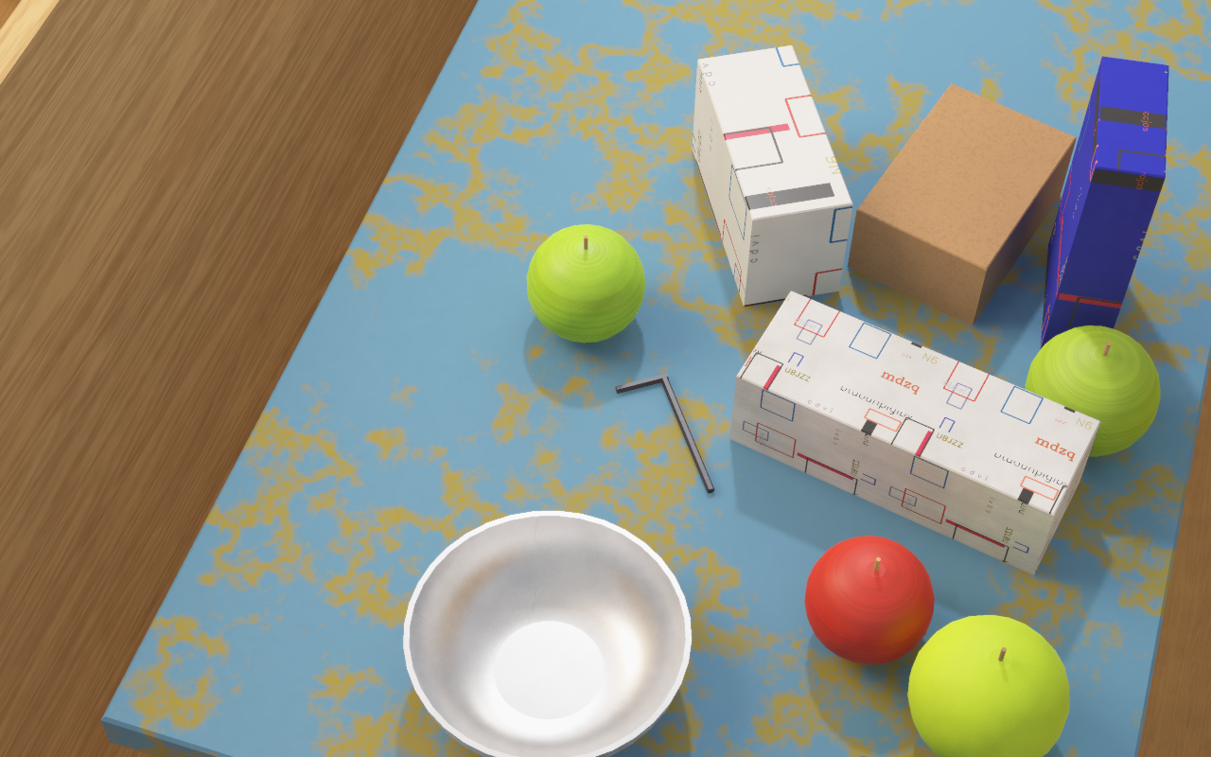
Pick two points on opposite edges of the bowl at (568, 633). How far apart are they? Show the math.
Actual span ≈ 14.9 cm
Endpoints: (404, 633), (691, 633)
Span in pixels = 691 − 404 = 287 px
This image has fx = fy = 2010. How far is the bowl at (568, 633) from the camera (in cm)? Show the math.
Distance from the camera = focal length × actual span / span in pixels = 2010 × 14.9 / 287 = 104.4 cm
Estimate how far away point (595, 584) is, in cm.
109.8
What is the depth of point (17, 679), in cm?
129.8
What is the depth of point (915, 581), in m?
1.049
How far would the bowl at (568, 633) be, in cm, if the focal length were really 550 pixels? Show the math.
Distance from the camera = focal length × actual span / span in pixels = 550 × 14.9 / 287 = 28.6 cm
